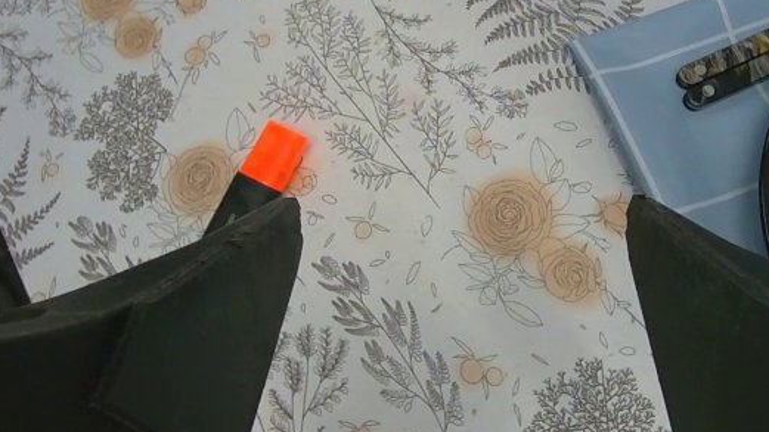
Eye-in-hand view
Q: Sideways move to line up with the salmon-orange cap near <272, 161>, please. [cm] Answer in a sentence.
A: The left-right offset of the salmon-orange cap near <272, 161> with respect to the end effector is 10.2 cm left.
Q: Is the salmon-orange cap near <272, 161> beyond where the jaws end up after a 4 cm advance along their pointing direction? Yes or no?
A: Yes
